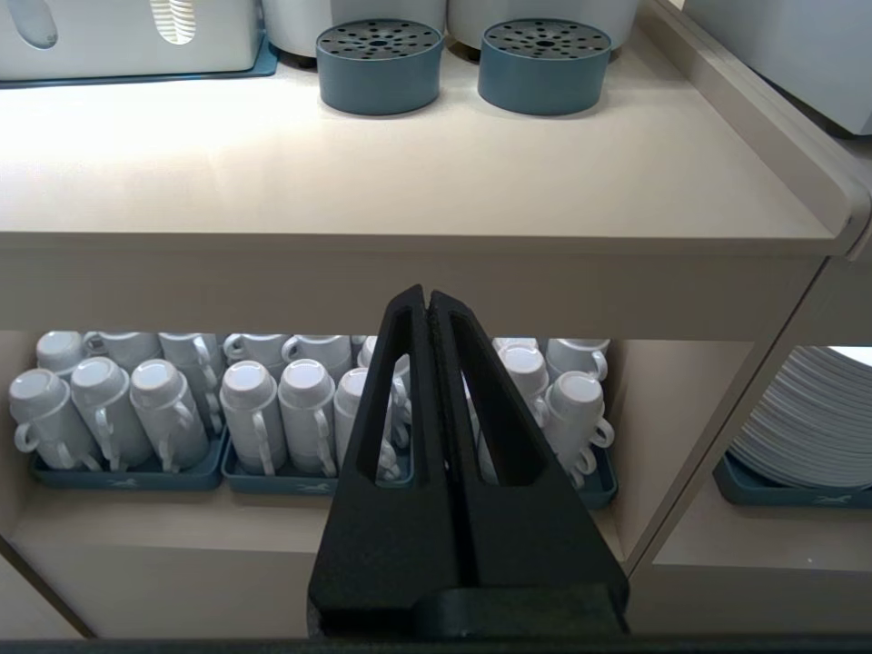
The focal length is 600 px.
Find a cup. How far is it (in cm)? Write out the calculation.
Pixel: (54, 434)
Edges: (22, 373), (67, 469)
Span in the image = √((67 − 22)² + (469 − 373)²) = 106 px
Physical span ≈ 14.4 cm
Distance from the camera = focal length × physical span ÷ span in the image = 600 × 14.4 ÷ 106 = 81.5 cm
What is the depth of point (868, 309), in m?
0.44
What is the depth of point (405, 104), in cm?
55.4
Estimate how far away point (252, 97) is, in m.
0.59
